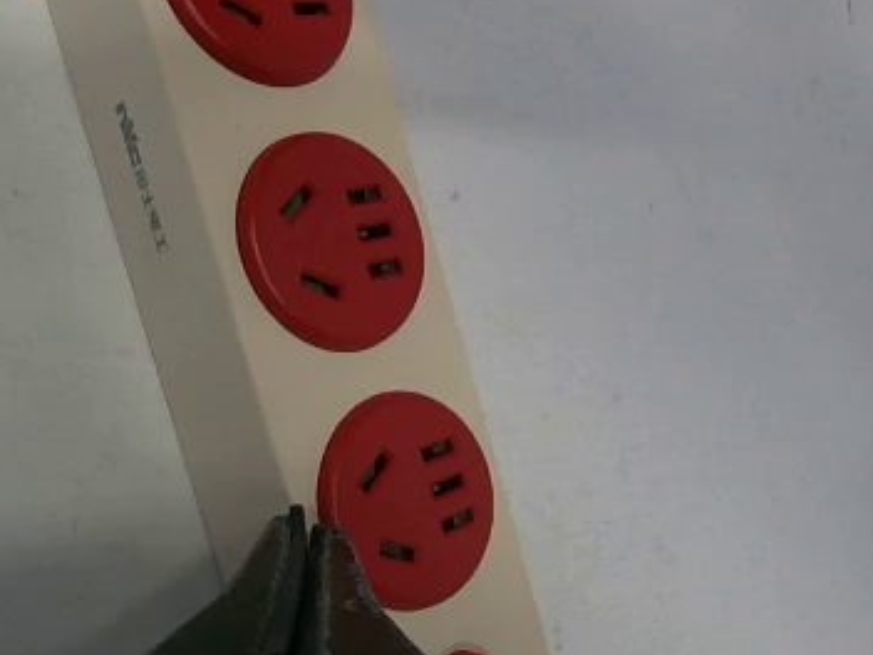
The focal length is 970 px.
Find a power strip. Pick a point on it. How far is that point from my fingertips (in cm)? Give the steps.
Where the fingertips would meet: at (312, 543), depth ≈ 14.9 cm
Power strip: at (209, 13), depth ≈ 14.7 cm
Forward = object depth - fingertip depth = 14.7 - 14.9 = -0.2 cm
Right of the fingertips ≈ -1.6 cm
Down from the fingertips ≈ -8.1 cm
Distance = √(forward² + right² + down²) = √((-0.2)² + (-1.6)² + (-8.1)²) = 8.3 cm
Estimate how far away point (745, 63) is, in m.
0.307
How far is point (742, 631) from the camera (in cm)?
26.9
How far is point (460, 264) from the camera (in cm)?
21.9
